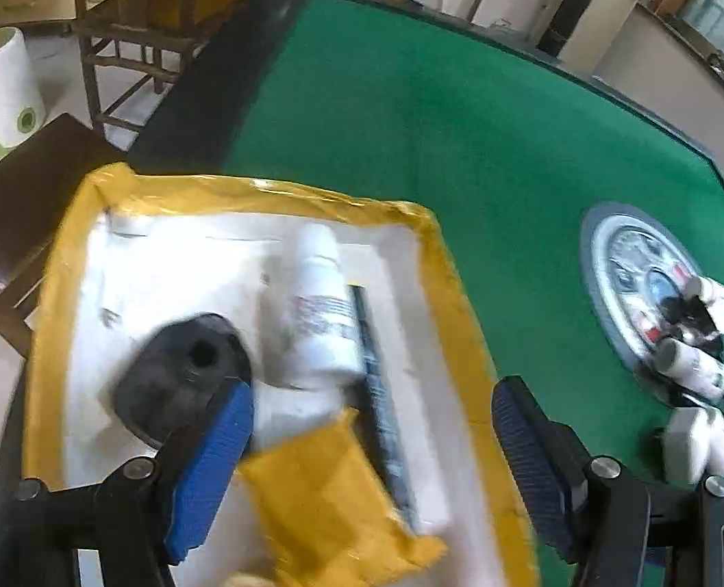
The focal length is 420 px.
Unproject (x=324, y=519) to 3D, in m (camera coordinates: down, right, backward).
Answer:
(0.085, -0.014, -0.142)

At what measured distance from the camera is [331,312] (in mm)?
186

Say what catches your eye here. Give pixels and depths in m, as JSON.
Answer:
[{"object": "black marker", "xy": [385, 406], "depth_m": 0.191}, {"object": "white bottle", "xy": [320, 303], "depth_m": 0.187}, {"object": "round dial panel", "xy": [618, 262], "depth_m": 0.324}, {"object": "green felt", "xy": [461, 132], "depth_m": 0.355}, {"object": "yellow-rimmed tray", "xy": [64, 303], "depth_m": 0.137}, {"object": "yellow packet", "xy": [331, 515], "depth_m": 0.143}]

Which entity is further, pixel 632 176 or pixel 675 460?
pixel 632 176

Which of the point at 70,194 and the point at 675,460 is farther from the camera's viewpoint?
the point at 70,194

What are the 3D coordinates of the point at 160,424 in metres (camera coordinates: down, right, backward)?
(0.051, -0.077, -0.144)

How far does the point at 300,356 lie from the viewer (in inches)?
6.93

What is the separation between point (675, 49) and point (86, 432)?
7.097ft

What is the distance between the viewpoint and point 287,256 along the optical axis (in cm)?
20.6

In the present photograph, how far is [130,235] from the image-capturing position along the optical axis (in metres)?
0.191

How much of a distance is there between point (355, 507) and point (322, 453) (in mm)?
25

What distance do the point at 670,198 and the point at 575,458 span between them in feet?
1.763

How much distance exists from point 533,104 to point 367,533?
476 millimetres

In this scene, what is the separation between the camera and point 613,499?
0.204ft

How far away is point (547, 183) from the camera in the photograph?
35.3 centimetres

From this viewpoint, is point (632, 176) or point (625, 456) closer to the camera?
point (625, 456)

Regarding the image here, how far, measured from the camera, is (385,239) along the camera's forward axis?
0.236 metres

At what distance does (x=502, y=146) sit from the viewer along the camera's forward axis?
14.29 inches
